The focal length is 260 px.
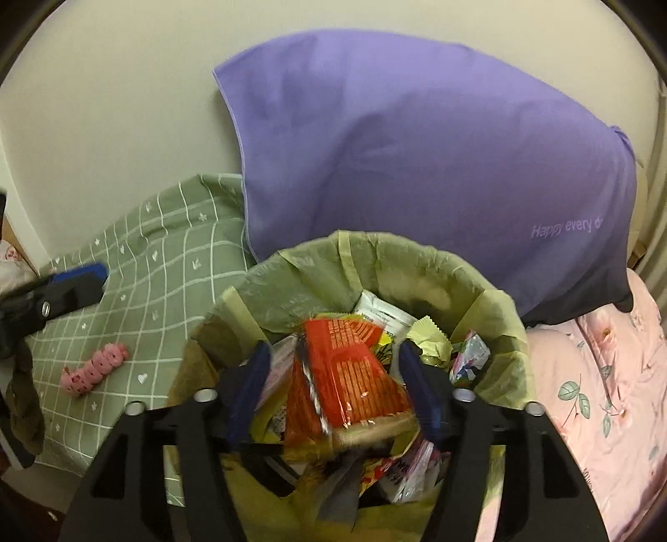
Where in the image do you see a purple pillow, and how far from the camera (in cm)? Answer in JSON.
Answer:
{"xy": [417, 146], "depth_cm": 23.9}

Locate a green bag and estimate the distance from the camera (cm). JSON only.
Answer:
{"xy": [496, 321], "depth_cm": 12.3}

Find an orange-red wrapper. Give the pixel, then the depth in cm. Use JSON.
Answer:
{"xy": [354, 375], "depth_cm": 11.5}

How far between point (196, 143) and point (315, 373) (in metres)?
0.380

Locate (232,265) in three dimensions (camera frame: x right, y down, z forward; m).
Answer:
(-0.128, -0.018, 0.308)

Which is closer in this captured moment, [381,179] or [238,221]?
[381,179]

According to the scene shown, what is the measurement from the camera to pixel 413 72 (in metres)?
0.209

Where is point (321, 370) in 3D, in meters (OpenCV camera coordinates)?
(-0.006, 0.042, 0.113)

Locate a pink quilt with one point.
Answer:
(605,396)

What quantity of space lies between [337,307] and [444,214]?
182 millimetres

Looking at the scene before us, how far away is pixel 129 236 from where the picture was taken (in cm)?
33.7

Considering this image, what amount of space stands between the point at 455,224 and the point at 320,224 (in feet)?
0.565

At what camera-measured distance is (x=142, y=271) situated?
0.344m

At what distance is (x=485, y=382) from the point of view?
11.5cm

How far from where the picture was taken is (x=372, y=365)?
0.399 ft

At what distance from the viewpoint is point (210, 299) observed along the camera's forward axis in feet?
0.953

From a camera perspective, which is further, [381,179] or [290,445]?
[381,179]

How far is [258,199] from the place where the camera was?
0.269m

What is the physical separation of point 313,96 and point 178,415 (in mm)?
292

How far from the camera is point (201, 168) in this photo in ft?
1.127
